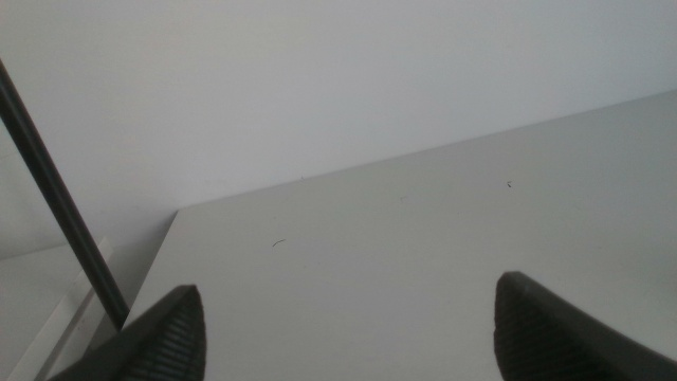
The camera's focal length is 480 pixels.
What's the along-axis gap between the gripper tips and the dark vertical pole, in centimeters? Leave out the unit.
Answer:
27.5
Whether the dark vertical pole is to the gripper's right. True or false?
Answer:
false
